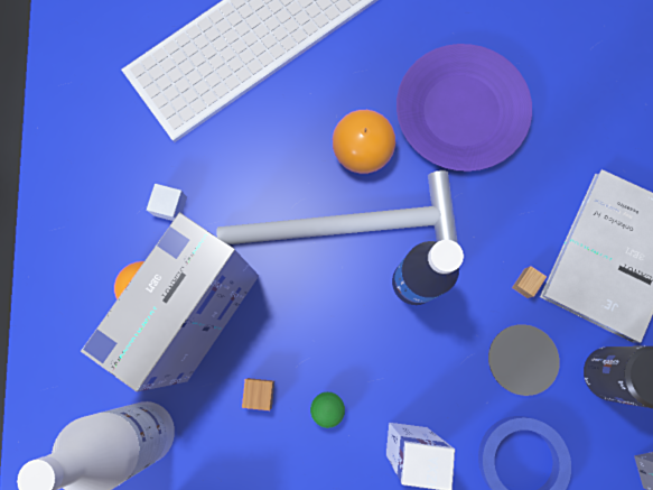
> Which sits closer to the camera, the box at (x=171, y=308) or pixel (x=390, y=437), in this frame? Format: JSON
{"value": "box at (x=171, y=308)"}
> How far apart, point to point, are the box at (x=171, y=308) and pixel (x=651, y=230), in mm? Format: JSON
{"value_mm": 604}
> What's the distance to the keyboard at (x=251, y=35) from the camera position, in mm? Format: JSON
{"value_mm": 872}
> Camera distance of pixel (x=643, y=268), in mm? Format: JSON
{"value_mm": 812}
